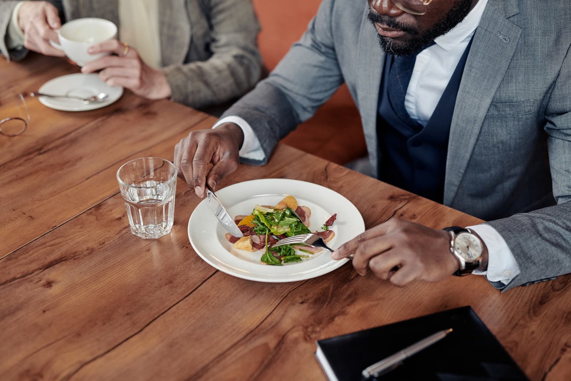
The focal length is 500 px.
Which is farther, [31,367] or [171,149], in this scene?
[171,149]

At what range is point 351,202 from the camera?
1.16m

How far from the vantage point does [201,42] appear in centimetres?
221

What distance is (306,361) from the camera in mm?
802

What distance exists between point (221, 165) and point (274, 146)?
231 mm

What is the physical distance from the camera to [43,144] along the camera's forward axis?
1.39 m

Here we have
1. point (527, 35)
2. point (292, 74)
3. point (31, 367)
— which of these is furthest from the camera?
point (292, 74)

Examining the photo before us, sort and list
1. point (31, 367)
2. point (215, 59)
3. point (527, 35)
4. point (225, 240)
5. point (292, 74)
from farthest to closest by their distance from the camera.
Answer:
point (215, 59)
point (292, 74)
point (527, 35)
point (225, 240)
point (31, 367)

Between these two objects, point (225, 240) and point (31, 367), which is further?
point (225, 240)

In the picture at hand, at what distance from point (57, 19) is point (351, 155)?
125 cm

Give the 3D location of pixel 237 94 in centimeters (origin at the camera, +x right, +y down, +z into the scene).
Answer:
(-21, -42, 218)

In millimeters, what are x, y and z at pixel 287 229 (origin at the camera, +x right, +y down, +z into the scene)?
(3, 80, 1034)

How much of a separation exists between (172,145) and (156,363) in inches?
28.3

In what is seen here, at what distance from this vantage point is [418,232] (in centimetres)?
93

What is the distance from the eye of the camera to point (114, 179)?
4.09ft

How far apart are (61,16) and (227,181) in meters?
1.41

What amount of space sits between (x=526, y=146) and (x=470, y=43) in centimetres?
35

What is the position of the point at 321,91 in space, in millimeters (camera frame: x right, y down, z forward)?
(122, -332, 1693)

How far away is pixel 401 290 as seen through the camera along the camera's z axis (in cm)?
94

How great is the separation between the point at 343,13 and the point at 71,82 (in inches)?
36.0

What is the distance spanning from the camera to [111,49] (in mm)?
1571

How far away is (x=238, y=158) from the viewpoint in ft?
4.26

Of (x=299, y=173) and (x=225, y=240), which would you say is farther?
(x=299, y=173)
